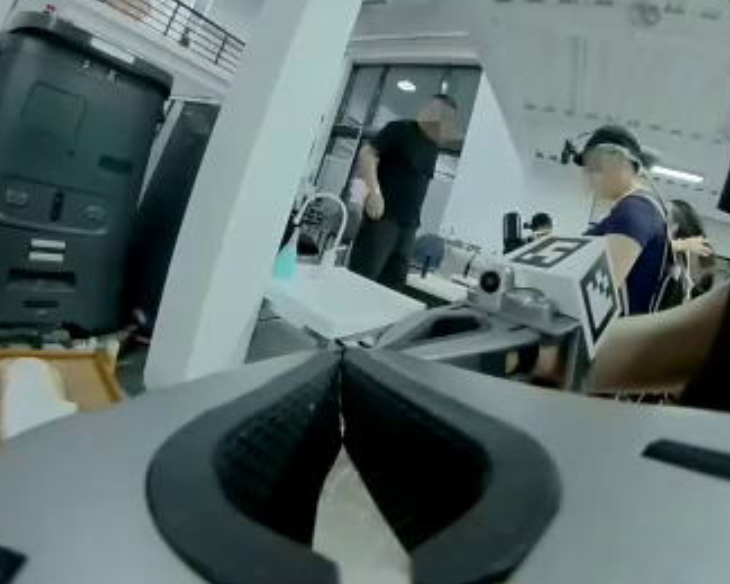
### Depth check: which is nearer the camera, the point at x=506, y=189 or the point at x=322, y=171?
point at x=506, y=189

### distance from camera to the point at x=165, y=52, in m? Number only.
4.21

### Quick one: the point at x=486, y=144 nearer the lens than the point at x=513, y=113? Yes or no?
No

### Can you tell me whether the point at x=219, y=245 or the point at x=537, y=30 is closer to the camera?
point at x=219, y=245

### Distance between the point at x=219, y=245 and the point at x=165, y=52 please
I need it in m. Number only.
5.93

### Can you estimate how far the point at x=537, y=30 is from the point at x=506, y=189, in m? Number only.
3.45

